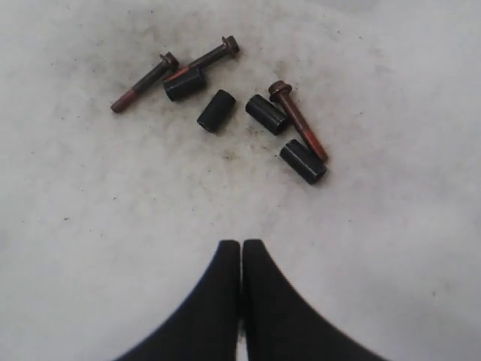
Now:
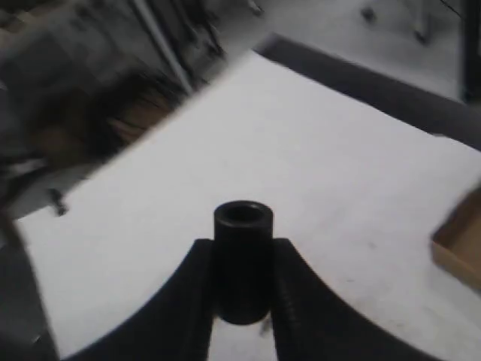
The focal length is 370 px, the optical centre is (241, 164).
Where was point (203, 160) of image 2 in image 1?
out of view
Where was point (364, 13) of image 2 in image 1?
out of view
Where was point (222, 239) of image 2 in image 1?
moved
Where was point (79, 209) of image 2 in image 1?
out of view
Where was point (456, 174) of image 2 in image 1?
out of view
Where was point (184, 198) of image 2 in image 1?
out of view
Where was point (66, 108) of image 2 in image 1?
out of view
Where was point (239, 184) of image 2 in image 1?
out of view
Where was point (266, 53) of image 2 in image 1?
out of view
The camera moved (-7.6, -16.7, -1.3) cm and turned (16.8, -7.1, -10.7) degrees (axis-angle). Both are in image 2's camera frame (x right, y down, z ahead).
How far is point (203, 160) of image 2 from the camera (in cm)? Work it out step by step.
In image 1: out of view, so can't triangulate
Depth: about 54.0 cm
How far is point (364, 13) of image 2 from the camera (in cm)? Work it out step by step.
In image 1: out of view, so can't triangulate
Depth: about 178.7 cm
